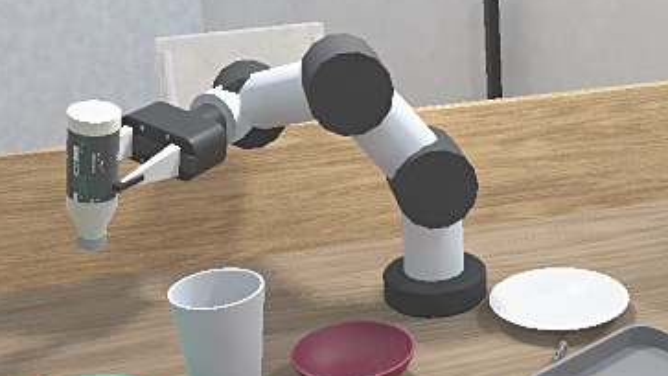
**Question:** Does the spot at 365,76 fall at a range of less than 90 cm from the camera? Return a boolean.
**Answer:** false

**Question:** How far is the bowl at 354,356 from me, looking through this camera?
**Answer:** around 113.9 cm

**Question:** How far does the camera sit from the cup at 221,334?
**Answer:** around 104.7 cm

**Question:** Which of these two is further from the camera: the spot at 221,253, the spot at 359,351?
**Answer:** the spot at 221,253

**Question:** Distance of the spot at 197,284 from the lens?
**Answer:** around 111.1 cm

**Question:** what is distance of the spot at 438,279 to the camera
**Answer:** around 122.2 cm

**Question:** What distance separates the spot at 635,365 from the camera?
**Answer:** around 106.9 cm

